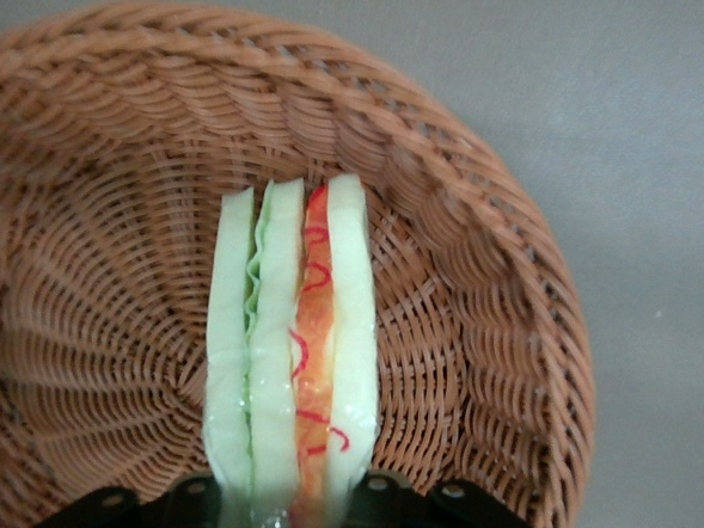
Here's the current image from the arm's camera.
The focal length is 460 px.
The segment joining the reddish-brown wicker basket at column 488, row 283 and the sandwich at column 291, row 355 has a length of 79 mm.
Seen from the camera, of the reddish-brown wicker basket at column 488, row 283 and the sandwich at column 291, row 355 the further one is the reddish-brown wicker basket.
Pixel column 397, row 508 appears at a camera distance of 105 mm.
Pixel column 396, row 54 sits 186 mm from the camera.
